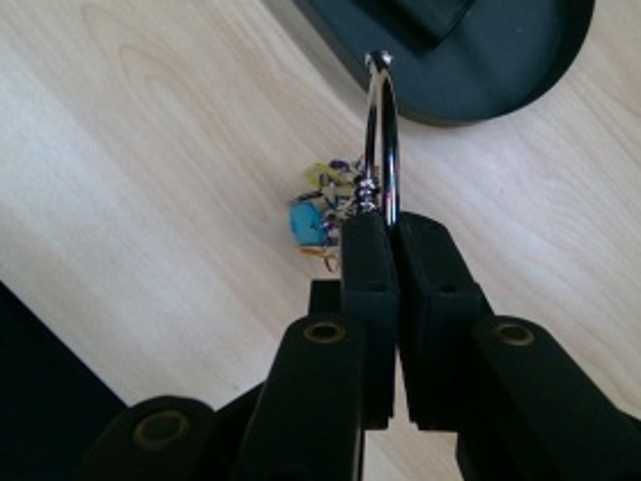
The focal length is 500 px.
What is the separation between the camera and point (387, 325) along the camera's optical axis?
0.262 feet

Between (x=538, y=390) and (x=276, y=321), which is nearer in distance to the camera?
(x=538, y=390)

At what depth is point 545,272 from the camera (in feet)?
1.05

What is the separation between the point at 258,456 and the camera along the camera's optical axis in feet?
0.17

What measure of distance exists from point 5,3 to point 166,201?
13.6 centimetres

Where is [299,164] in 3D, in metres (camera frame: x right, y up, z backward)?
(-0.012, 0.046, -0.301)

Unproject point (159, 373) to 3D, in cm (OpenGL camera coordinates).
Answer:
(-9.6, -8.0, -30.5)

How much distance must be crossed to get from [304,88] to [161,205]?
108 millimetres

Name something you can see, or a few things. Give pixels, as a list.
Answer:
- silver key ring (384, 134)

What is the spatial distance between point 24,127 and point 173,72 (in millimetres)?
88

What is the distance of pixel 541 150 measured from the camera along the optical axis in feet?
1.03

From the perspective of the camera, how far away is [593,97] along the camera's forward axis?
0.31 meters

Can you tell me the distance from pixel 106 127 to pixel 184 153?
4.5 centimetres

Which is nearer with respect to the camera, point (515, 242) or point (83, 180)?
point (83, 180)

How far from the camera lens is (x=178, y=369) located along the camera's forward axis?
306mm

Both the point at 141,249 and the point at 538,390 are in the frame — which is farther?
the point at 141,249

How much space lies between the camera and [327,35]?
0.28 meters

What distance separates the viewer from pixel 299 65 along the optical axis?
0.30 m
